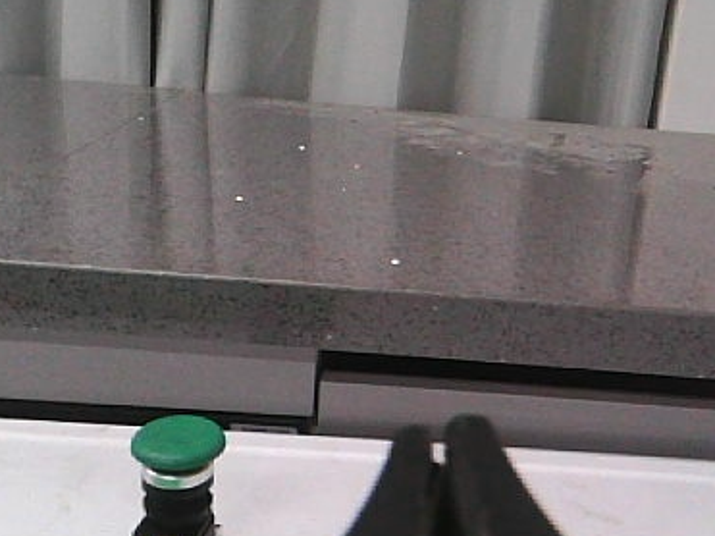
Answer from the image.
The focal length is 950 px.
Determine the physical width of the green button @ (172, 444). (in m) 0.037
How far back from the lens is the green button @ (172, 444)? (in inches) 15.5
